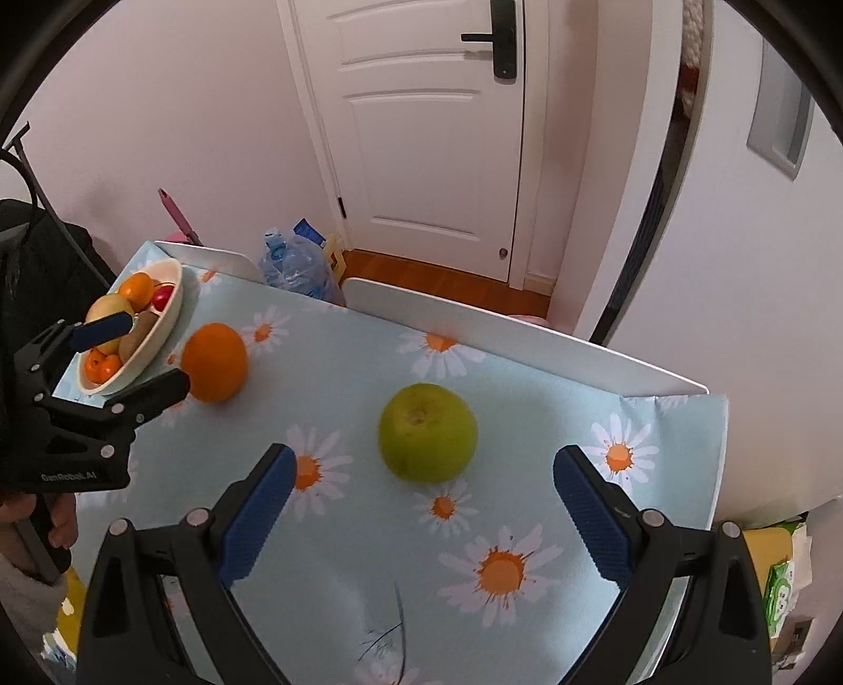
What horizontal direction, left or right, takes the green fruit at column 428, row 429 to the kiwi in this picture?

left

The camera is staying still. Which way should the orange at column 215, row 360 move so it's centred from side to side in the photo?

right

With the fruit bowl at column 168, row 270 as the goal, is the required motion of the green fruit at column 428, row 429 to the left or to the right in the image?

left

The fruit bowl at column 168, row 270 won't move. To reach it, does the green fruit at column 428, row 429 go up or down in the image?

up

In terms of width, is the green fruit at column 428, row 429 larger than 9 centimeters? True or false?

false

Would a robot that picked up the fruit bowl at column 168, row 270 and carried it to the orange at column 215, row 360 need to move it farther from the camera or closer to the camera?

closer

Compared to the kiwi, is the green fruit at column 428, row 429 down or up on screen?

down

